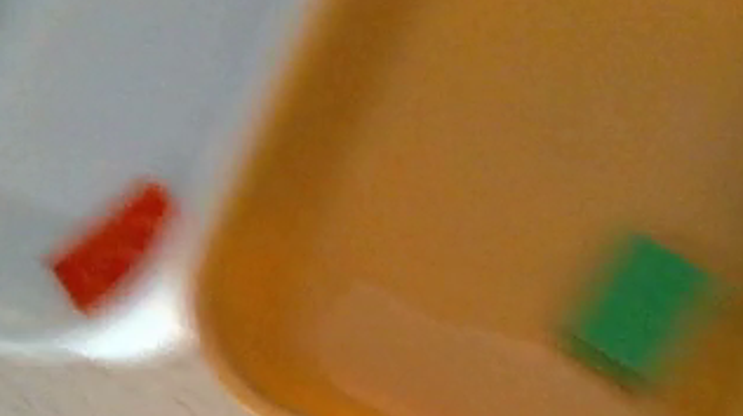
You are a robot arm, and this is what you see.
1. From the viewpoint of someone looking back toward the camera, is the small green plastic brick located at (650, 304) on their right or left?
left
2. To tow the white container located at (59, 24) toward the nearer side edge of the picture, do you pull it right?
no
